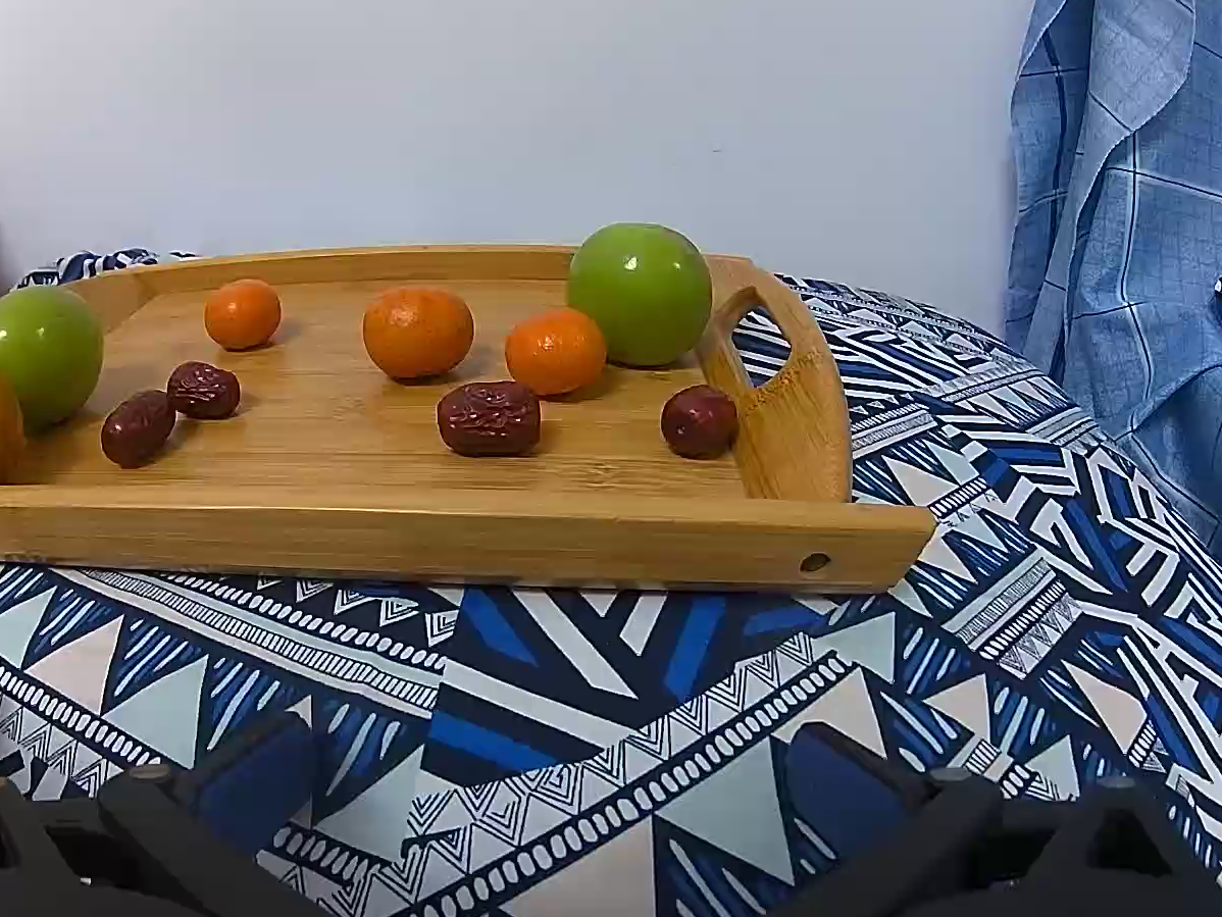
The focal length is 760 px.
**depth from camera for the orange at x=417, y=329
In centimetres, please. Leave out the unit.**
25.9

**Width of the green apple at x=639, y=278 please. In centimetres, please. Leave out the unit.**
5.5

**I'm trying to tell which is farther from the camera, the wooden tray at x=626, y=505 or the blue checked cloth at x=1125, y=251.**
blue checked cloth

